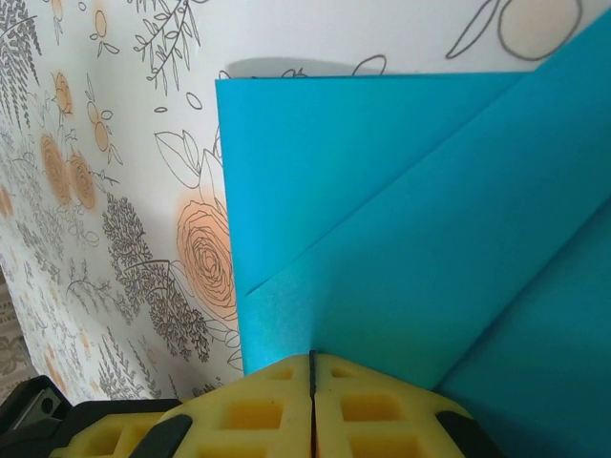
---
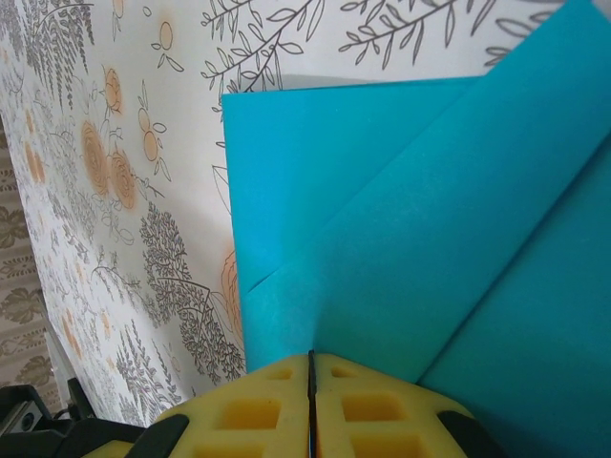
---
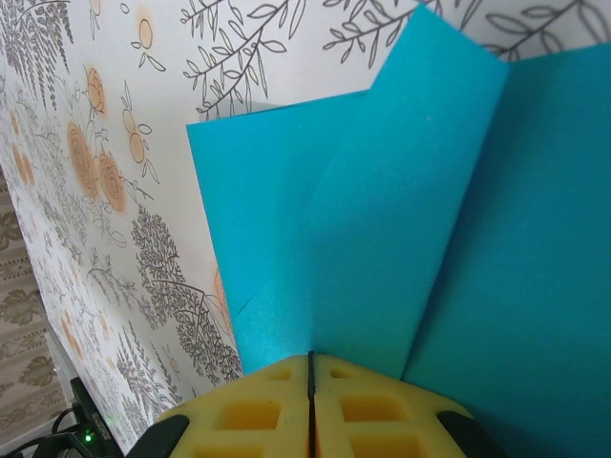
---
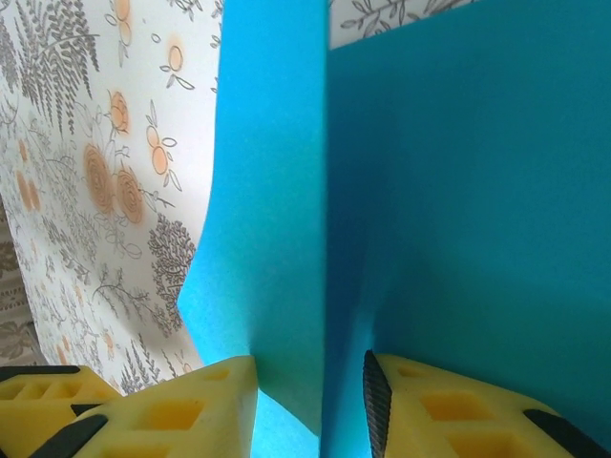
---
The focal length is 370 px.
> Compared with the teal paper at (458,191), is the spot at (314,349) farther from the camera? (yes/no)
Yes
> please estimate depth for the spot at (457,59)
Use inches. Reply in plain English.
The depth is 3 in.
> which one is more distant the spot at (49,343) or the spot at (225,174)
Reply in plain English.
The spot at (49,343) is the farther one.
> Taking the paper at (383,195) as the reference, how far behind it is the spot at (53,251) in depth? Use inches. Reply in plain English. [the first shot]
by 8 in
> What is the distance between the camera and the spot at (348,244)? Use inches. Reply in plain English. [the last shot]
4 in from the camera.
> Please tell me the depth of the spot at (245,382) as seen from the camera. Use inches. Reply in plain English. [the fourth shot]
It's 3 in away.
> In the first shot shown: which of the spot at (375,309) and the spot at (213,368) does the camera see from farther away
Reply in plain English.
The spot at (213,368) sits farther back.
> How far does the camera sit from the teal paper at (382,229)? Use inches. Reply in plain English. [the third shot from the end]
It's 3 in away.
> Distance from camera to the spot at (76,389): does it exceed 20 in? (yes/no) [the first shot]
No
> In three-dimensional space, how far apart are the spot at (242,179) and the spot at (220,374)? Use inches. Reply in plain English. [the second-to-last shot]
The distance is about 3 in.
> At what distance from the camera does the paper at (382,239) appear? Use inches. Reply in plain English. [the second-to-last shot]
I'd say 3 in.
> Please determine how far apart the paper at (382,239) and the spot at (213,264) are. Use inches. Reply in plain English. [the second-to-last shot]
Looks like 3 in.
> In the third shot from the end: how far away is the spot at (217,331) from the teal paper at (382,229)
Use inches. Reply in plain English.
4 in or so.
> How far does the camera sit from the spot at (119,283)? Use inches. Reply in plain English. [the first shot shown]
Close to 7 in.
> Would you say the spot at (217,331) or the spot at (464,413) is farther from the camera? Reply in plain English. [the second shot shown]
The spot at (217,331) lies farther out.
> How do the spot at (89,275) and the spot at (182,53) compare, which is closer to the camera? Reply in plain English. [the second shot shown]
The spot at (182,53) is closer.
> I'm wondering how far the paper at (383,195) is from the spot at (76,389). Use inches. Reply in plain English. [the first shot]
~16 in
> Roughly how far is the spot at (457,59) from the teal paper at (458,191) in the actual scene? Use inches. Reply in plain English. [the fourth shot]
1 in
